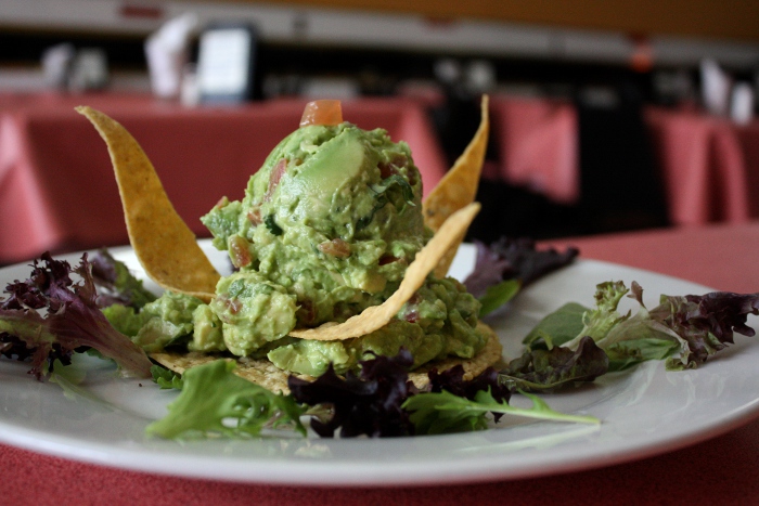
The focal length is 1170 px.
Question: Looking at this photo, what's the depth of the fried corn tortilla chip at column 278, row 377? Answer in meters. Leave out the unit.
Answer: 0.419

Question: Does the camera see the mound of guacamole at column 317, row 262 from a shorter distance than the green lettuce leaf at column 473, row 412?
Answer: No.

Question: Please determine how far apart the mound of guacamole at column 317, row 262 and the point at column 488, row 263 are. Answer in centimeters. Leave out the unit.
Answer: 13.8

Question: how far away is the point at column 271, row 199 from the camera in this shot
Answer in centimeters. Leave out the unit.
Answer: 43.9

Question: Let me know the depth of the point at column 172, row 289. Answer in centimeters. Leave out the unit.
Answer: 44.7

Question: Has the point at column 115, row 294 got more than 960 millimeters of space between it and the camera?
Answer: No.

